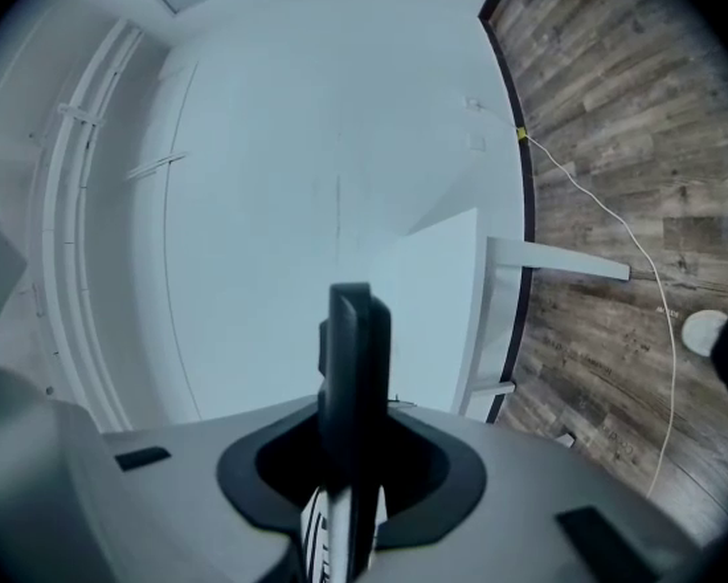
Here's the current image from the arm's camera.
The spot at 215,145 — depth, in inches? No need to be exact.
It's 33 in away.
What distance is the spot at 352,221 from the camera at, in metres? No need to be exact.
Approximately 0.94 m.
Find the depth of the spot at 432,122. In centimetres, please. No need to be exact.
Looks like 86 cm.
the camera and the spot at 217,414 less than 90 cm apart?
No.
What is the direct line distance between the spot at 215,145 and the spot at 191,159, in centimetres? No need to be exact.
19 cm
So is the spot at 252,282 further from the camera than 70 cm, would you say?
Yes.
